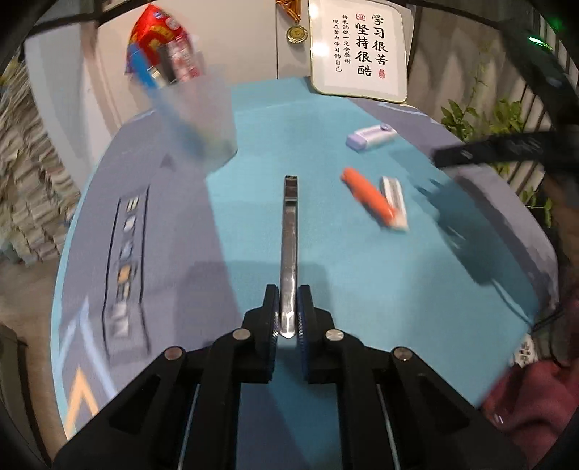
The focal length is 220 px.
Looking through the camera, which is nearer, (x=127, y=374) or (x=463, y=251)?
(x=127, y=374)

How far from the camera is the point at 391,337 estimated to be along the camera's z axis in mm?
110

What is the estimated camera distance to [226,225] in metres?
0.160

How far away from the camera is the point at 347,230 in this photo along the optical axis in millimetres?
156

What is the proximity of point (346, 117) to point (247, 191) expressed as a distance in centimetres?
19.9

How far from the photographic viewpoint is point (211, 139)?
17.7 cm

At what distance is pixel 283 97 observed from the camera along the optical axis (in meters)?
0.325

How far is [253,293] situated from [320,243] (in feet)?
0.183

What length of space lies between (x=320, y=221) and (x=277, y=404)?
123 mm

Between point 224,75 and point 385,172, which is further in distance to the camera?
point 385,172

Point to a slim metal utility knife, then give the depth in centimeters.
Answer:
[290,235], 15.0 centimeters

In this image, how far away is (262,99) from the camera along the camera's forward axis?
12.52 inches

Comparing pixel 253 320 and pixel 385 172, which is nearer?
pixel 253 320

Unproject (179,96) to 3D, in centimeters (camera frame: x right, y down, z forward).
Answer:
(-8.5, -10.7, 13.0)

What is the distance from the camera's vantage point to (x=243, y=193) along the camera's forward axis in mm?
180

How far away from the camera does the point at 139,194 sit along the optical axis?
0.183 metres

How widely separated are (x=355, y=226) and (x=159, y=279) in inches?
5.70

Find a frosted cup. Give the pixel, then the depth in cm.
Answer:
(203,119), 15.7 cm

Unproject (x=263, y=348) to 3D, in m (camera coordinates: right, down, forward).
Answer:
(-0.010, 0.041, 0.074)
